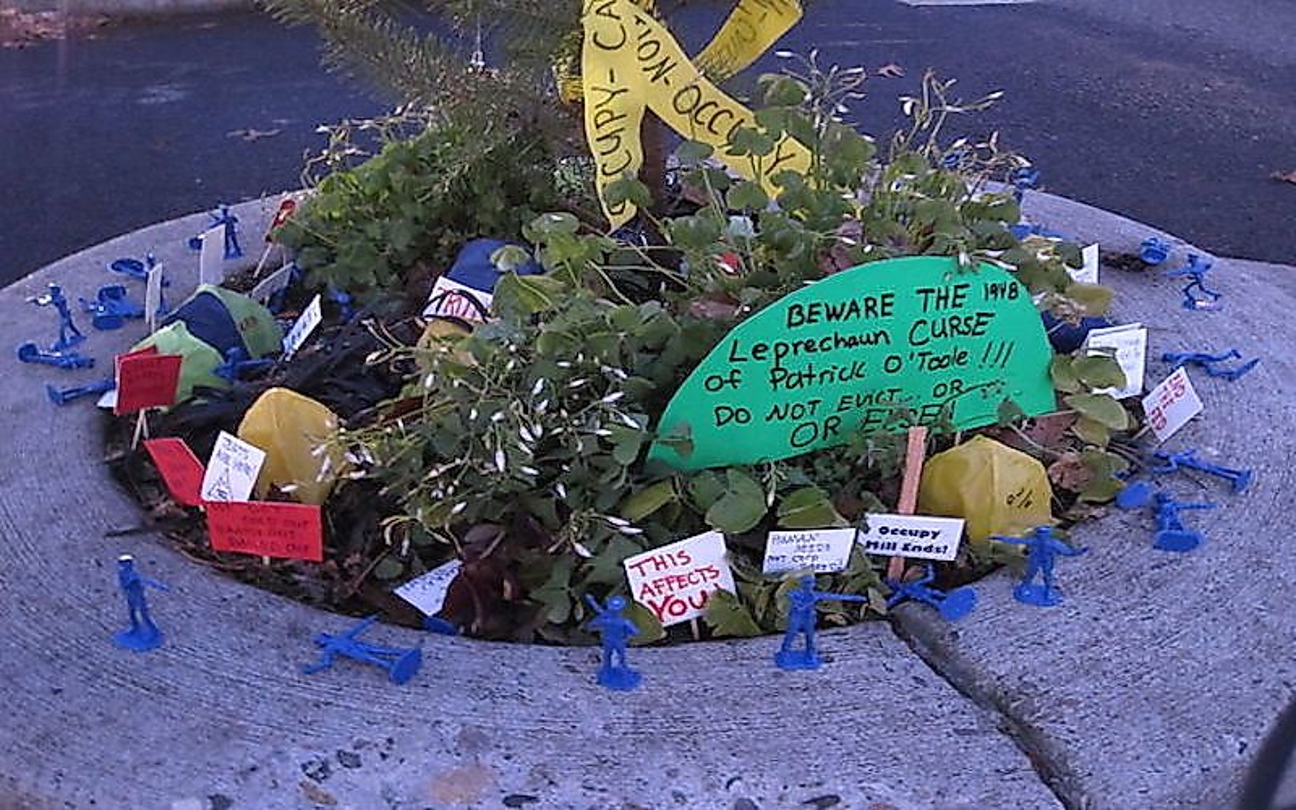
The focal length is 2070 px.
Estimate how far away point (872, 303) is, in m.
1.305
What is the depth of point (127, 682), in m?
1.178
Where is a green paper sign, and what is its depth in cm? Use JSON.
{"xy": [862, 363], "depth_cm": 131.9}
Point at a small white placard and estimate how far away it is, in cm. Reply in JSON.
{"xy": [681, 577], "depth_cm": 124.1}
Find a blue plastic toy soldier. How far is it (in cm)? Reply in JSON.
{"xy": [366, 653], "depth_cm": 119.2}
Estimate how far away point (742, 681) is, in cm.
117.9
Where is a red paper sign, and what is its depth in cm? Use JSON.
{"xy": [266, 528], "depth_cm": 127.9}
